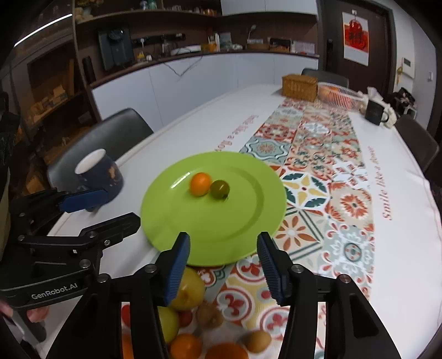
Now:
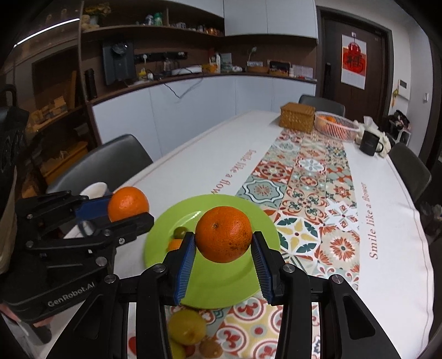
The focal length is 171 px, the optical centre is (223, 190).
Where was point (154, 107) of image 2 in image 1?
[154, 86]
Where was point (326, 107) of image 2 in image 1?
[329, 79]
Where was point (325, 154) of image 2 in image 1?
[329, 120]
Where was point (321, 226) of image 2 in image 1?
[329, 182]
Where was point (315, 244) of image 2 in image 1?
[324, 199]
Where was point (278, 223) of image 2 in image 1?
[284, 177]
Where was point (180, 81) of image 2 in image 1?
[180, 59]
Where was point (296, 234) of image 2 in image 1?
[303, 188]
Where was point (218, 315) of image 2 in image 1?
[219, 276]
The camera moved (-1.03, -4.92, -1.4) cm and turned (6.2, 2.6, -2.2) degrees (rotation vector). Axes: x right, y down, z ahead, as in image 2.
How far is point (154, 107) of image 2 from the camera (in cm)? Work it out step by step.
Match in image 1: (154, 86)
Lens distortion: too large to triangulate
Depth by eye ≈ 95.1 cm
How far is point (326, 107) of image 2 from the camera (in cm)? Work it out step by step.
Match in image 1: (329, 79)
Lens distortion: too large to triangulate
Depth by eye ≈ 95.4 cm
